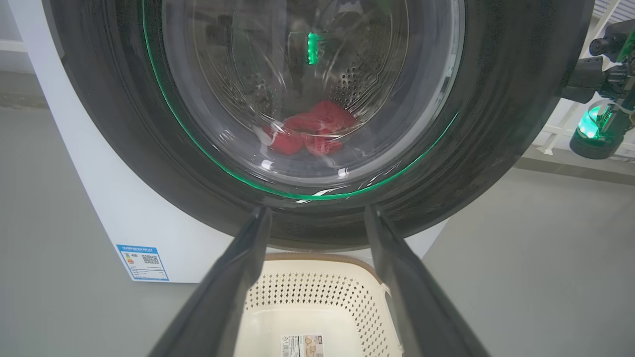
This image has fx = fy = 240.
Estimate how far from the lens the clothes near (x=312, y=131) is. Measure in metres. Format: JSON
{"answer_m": 0.394}

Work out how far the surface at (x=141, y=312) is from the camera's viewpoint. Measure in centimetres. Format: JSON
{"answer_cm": 47.5}

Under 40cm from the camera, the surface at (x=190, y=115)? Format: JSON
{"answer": true}

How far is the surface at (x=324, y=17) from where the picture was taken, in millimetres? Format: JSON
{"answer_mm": 295}

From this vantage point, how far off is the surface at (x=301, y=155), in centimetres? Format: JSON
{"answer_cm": 39.4}

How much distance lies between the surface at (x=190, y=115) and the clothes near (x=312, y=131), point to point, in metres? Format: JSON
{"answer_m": 0.180}

